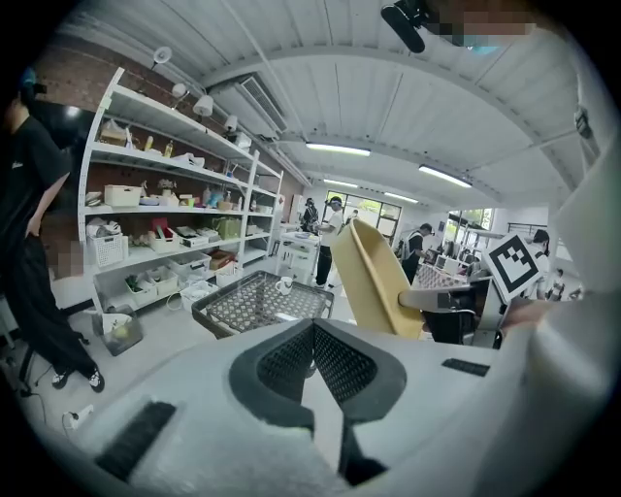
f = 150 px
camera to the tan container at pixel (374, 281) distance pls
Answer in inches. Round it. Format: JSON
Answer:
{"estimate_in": 5}
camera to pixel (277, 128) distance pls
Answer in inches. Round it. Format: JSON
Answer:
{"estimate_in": 91}
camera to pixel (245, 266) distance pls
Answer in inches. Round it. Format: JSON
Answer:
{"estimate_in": 105}
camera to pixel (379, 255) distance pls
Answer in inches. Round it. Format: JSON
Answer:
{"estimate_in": 9}
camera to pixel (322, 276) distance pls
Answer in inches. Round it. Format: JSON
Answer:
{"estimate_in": 96}
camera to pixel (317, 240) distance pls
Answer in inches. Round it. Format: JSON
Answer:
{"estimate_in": 96}
